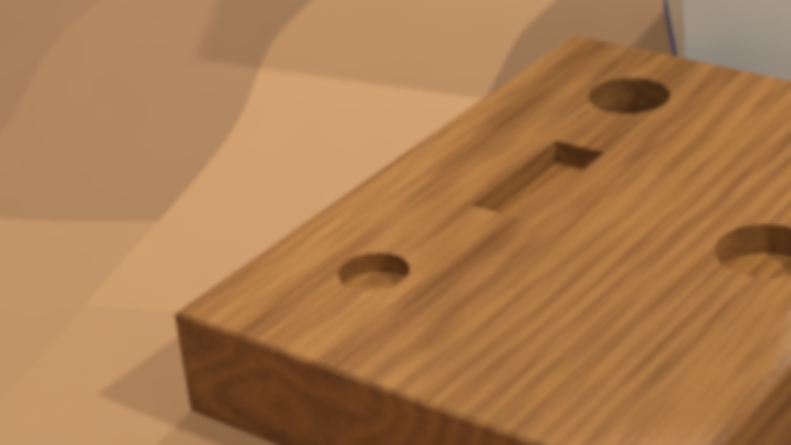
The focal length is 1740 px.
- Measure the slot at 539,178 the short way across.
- Around 1.0 cm.
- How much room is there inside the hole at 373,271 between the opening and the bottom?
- Around 0.4 cm.
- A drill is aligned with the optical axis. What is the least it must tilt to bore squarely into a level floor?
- Around 60 deg.
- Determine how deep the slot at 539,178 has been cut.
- Around 0.4 cm.
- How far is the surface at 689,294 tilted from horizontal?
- Around 0 deg.
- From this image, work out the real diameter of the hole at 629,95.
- Around 1.5 cm.
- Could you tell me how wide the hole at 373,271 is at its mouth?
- Around 1.1 cm.
